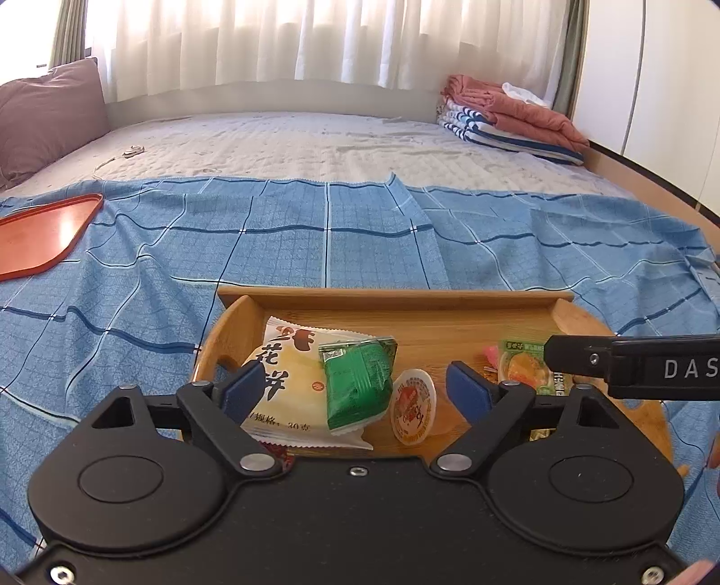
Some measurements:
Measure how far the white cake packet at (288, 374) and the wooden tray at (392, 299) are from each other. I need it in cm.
13.2 centimetres or so.
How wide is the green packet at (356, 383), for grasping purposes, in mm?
It's about 37 millimetres across.
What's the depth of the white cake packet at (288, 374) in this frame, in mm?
Approximately 194 millimetres.
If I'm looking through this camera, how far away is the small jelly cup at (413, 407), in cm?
19.0 centimetres from the camera.
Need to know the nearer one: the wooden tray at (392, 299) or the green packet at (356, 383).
Closer: the green packet
